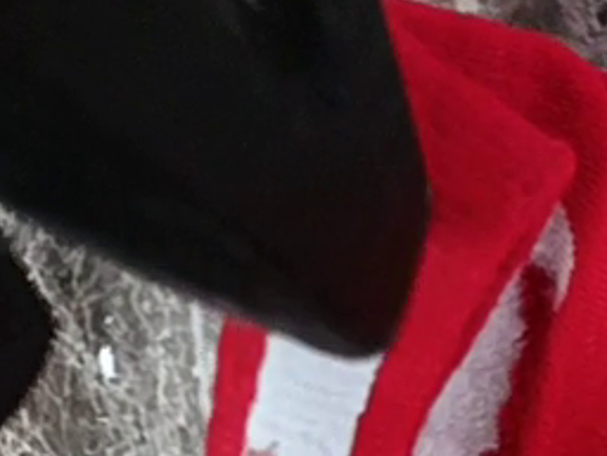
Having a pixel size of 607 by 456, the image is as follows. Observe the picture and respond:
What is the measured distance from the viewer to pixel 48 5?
29 millimetres

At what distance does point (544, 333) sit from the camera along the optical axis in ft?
0.28

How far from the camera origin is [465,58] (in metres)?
0.08

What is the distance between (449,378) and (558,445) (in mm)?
15

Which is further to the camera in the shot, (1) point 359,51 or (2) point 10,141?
(1) point 359,51

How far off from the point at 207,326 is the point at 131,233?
0.09 meters

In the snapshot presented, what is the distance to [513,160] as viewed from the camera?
0.263ft

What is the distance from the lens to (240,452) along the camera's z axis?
0.07m

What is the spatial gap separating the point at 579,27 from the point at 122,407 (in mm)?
88

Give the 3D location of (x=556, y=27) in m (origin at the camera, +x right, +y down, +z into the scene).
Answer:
(0.031, -0.025, 0.095)

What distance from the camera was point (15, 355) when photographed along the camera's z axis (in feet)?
0.25

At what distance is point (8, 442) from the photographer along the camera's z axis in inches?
5.42

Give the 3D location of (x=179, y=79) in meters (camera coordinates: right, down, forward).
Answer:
(-0.005, -0.007, 0.036)

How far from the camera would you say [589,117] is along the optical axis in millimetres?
83

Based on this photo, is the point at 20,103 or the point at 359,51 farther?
the point at 359,51

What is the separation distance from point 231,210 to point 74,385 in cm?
10.1

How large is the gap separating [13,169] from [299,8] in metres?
0.02

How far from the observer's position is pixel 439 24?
0.280 ft

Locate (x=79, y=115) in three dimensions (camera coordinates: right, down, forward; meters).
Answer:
(-0.009, -0.005, 0.031)
